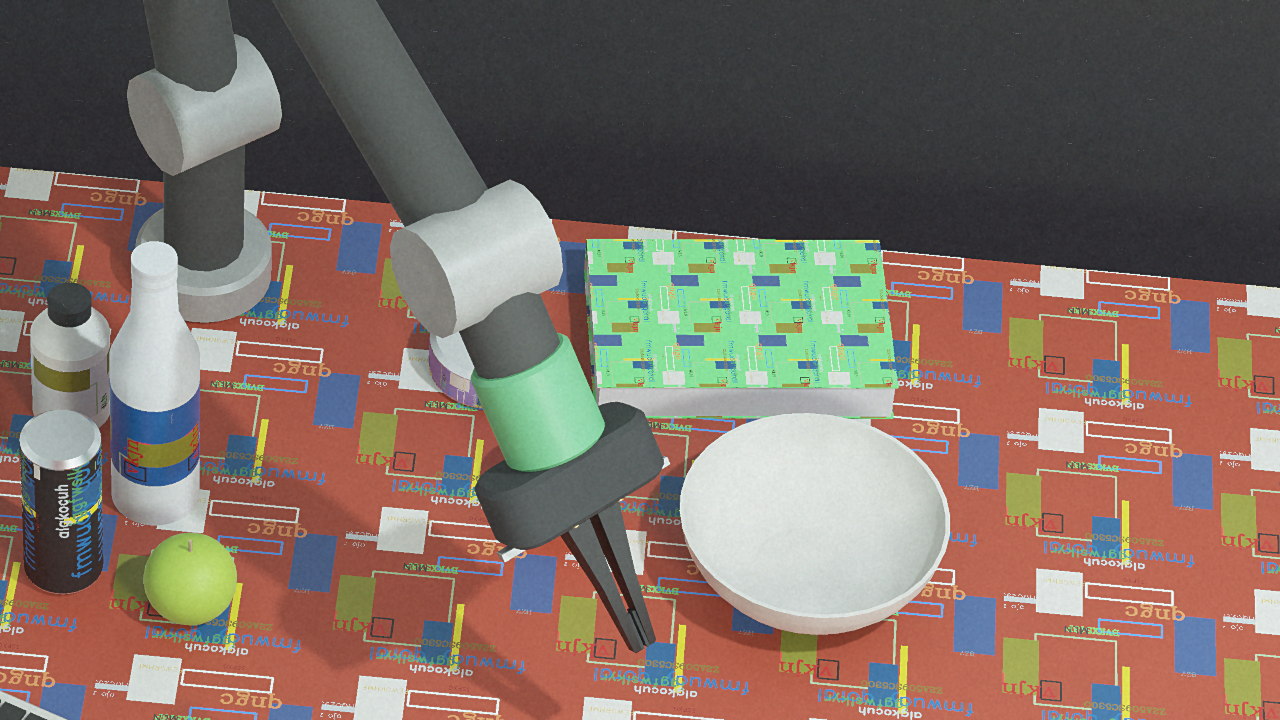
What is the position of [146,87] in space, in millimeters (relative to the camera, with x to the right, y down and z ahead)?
(-337, -186, 3358)

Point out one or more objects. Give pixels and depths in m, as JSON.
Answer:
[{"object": "book", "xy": [740, 327], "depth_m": 3.472}, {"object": "bottle", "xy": [71, 355], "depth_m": 3.347}]

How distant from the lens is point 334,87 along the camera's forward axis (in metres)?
3.08

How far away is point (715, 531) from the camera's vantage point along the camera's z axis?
3359mm

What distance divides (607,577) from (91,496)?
0.37 m

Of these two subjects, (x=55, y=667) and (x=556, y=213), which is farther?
(x=556, y=213)

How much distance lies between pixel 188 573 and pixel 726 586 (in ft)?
1.17

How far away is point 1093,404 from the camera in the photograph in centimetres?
348.9

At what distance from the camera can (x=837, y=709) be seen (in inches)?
129.27

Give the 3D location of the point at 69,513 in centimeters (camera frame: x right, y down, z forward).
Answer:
(-37.6, 10.1, 324.2)

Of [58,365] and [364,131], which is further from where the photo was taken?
[58,365]

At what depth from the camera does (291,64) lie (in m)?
3.75

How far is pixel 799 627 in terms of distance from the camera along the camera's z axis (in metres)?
3.27

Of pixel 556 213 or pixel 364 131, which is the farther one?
pixel 556 213

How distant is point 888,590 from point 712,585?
0.13 m

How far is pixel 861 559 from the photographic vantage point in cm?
336.9

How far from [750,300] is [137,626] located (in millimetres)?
510

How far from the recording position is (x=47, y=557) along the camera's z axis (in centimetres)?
327.5
